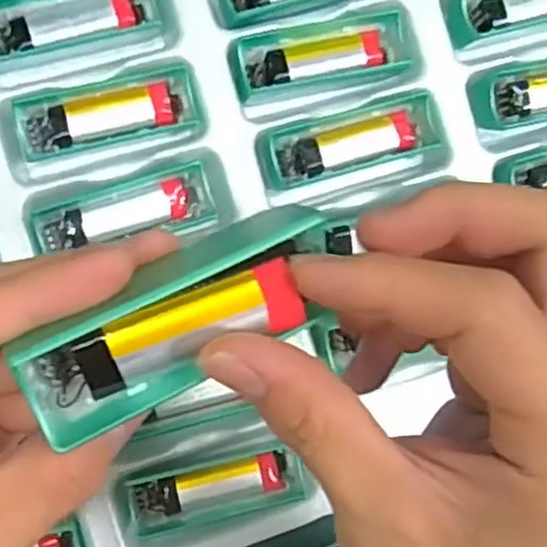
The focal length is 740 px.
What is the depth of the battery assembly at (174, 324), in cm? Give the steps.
Endpoints: (51, 381), (296, 289)
True span ≈ 6.1 cm
Span in pixels = √((296 - 51)² + (381 - 289)²) = 262 px
Distance = focal length × true span / span in pixels = 740 × 6.1 / 262 = 17.2 cm
